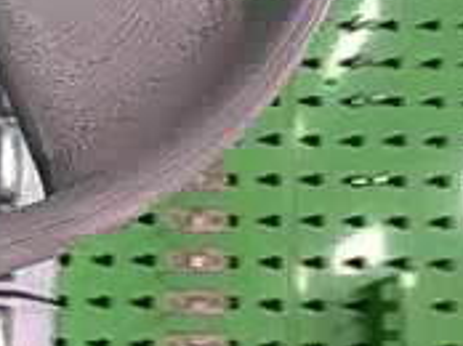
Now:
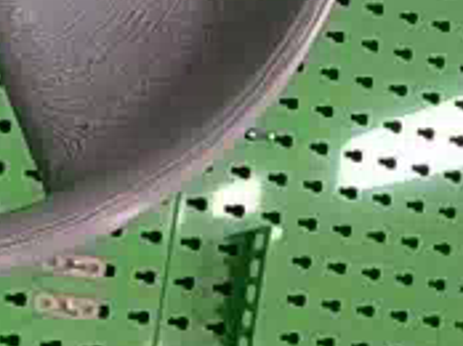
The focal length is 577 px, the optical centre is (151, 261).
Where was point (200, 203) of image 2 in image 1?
[317, 262]
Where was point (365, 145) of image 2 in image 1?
out of view
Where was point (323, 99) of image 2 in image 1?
[429, 130]
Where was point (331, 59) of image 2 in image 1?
[432, 88]
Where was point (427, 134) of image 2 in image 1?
out of view
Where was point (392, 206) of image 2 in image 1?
out of view
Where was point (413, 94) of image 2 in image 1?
out of view
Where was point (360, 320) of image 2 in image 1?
out of view
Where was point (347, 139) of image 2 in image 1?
out of view
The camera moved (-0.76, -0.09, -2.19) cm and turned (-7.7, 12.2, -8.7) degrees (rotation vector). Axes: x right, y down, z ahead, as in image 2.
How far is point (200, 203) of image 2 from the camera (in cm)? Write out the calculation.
In image 1: (317, 262)
Lens distortion: small
Corrected for the turn = (317, 262) rotated by (7.7, -12.2, 8.7) degrees = (195, 201)
Parallax in x = 195 − 200 = -5 px, too small to triangulate
Depth ≈ 73.6 cm
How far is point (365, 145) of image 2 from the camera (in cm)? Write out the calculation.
In image 1: out of view, so can't triangulate
Depth ≈ 75.4 cm
